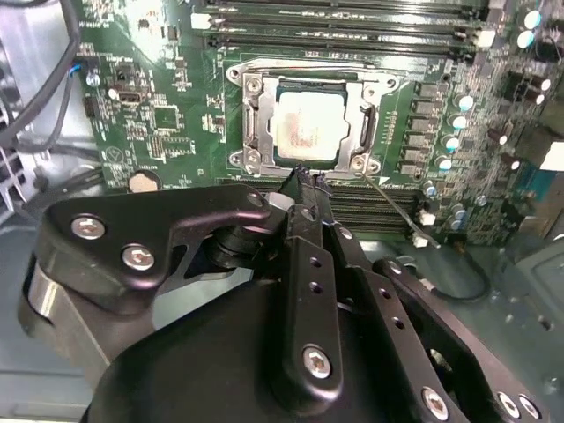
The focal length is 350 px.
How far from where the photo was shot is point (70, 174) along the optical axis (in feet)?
0.885

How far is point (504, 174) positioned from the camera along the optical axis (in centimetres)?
23.8

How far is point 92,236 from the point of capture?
0.068 metres

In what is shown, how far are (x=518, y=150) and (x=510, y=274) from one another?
0.081 m

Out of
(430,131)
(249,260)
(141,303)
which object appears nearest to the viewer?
(141,303)

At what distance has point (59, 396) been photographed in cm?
15.7

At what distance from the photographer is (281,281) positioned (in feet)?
0.284

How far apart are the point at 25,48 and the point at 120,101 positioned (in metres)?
0.076

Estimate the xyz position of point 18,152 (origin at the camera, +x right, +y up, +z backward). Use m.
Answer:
(-0.188, 0.042, -0.248)

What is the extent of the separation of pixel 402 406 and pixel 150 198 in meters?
0.071

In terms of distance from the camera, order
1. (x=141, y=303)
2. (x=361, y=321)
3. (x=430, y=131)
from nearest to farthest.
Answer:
(x=141, y=303) < (x=361, y=321) < (x=430, y=131)

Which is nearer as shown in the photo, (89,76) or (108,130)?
(89,76)

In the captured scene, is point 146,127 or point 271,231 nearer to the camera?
point 271,231

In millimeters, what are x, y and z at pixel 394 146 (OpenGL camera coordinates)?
(75, 42, -230)

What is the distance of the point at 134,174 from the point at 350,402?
22.4 centimetres

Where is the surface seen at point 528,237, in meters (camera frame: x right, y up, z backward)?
(0.170, -0.019, -0.238)

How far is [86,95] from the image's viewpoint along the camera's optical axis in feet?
0.711

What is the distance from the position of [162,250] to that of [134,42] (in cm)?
17.6

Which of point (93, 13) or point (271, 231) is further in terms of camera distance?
point (93, 13)

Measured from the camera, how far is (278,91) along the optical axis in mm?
207

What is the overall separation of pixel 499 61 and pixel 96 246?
0.749 feet

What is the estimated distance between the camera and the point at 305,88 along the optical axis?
0.208 metres

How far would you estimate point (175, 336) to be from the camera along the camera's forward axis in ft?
0.205
